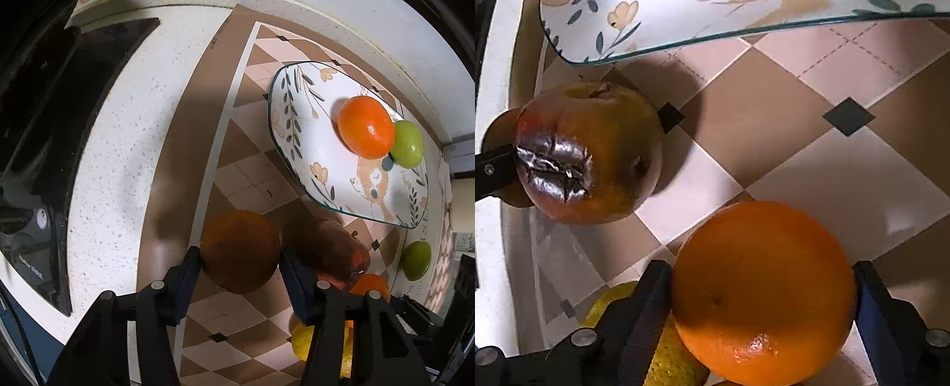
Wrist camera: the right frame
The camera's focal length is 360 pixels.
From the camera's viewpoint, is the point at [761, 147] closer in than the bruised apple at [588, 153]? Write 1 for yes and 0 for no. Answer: 0
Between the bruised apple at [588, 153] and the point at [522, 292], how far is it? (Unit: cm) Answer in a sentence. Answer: The point at [522, 292] and the bruised apple at [588, 153] sit about 19.7 cm from each other.
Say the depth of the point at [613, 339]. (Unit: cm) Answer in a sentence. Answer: The depth at the point at [613, 339] is 7.6 cm.
